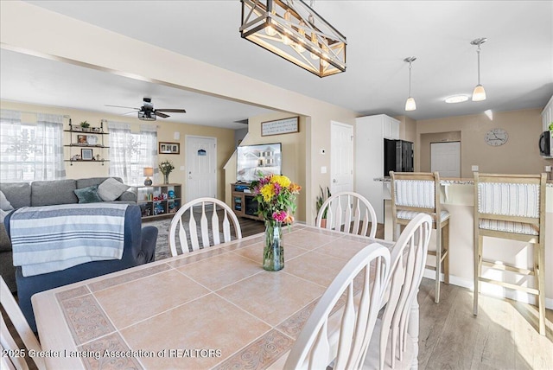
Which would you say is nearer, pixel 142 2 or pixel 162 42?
pixel 142 2

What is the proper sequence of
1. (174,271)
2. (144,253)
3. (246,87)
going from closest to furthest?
(174,271) < (144,253) < (246,87)

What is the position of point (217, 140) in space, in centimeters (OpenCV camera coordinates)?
(-175, -132, 760)

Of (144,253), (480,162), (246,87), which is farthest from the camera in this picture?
(480,162)

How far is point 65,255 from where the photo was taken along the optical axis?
1706 mm

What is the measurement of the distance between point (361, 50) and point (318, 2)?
3.11 ft

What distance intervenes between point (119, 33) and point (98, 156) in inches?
164

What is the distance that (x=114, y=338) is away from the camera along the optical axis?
726 mm

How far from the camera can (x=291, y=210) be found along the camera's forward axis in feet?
4.12

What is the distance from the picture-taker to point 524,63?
9.54ft

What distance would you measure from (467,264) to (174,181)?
6.24 m

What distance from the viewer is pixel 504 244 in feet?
7.50

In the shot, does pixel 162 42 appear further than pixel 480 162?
No

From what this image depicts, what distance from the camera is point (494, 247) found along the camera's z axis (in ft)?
7.66

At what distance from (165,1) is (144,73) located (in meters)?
0.78

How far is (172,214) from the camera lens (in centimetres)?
636

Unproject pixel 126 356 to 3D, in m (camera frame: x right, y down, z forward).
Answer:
(-0.39, 0.44, 0.66)

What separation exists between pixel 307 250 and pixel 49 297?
113cm

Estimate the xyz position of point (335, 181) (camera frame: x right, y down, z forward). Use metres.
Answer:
(1.15, -0.06, 4.98)

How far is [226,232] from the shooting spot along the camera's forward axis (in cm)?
174

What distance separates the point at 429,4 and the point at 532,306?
2541 mm

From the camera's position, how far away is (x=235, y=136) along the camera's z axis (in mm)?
8086
